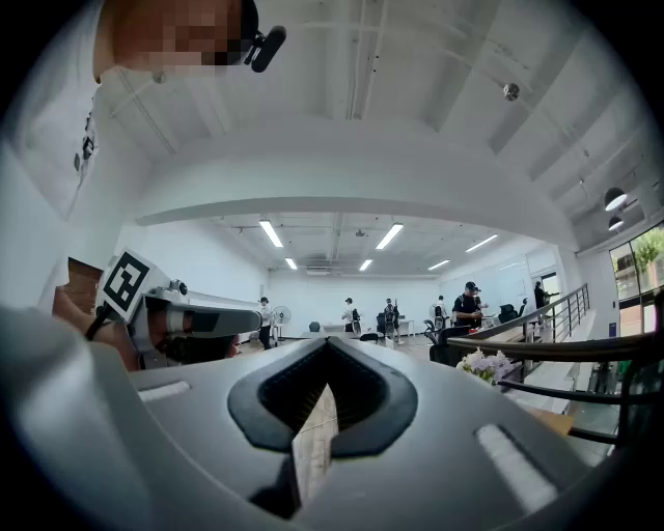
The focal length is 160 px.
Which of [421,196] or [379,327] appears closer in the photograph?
[421,196]

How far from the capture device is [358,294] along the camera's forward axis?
6.077m

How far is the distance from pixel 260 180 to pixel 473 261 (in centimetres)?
689.1

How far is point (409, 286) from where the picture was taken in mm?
6112

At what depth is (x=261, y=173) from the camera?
126.3 centimetres

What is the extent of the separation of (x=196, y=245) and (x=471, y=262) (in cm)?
837.8

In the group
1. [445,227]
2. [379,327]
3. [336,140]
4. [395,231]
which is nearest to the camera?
[336,140]

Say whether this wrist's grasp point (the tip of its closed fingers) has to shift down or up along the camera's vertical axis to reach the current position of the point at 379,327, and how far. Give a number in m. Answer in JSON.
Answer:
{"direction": "down", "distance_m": 2.484}

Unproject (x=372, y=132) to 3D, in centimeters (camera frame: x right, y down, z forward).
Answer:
(49.1, -156.3, 151.2)

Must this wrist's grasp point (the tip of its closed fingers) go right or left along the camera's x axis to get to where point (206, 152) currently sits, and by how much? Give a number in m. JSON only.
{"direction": "left", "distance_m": 1.510}

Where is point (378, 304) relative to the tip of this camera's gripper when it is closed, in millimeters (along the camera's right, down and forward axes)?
(1854, 1601, 5873)

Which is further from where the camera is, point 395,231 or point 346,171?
point 395,231

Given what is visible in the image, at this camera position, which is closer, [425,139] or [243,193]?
[243,193]

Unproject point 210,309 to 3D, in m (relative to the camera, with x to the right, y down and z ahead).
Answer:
(-0.124, 0.048, 0.133)

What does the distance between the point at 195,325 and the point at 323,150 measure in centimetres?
171.8

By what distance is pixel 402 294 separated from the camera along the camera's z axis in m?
6.051

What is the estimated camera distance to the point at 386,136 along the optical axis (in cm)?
150.5

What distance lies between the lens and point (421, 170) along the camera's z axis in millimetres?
1367

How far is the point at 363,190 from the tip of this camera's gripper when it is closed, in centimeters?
135.4

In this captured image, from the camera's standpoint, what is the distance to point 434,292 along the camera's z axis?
6.037 meters

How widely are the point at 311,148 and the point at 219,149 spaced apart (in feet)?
3.733

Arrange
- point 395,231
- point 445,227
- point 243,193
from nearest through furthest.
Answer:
point 243,193 < point 395,231 < point 445,227

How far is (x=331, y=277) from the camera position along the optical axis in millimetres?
6245

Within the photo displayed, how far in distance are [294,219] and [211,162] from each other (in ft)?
8.170

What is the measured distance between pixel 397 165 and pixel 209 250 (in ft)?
12.975

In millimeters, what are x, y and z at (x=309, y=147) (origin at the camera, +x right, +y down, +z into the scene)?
(-225, -1174, 1371)

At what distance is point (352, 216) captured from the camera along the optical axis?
12.990 feet
